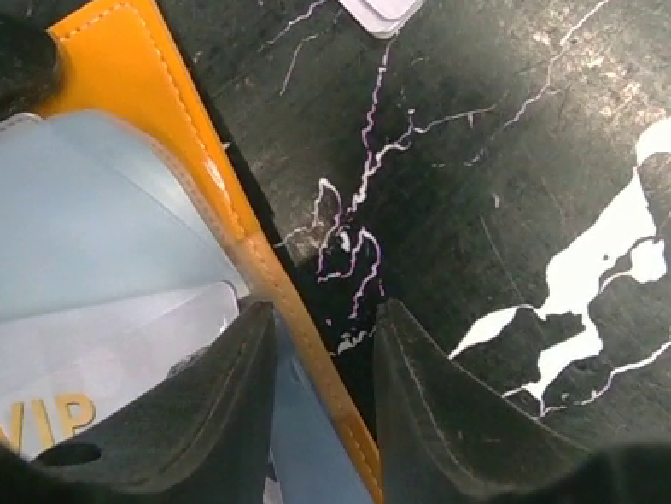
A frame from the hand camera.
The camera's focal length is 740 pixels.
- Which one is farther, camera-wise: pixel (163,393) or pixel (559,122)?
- Pixel (559,122) is further away.
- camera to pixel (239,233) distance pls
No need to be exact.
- 15cm or so.
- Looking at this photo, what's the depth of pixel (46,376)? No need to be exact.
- That's 16cm.
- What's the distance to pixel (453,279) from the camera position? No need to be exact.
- Its depth is about 15cm.
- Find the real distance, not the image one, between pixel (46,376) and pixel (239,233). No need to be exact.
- The distance is about 5cm.
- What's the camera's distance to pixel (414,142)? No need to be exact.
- I'd estimate 15cm.
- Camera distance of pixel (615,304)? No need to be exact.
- About 15cm from the camera.
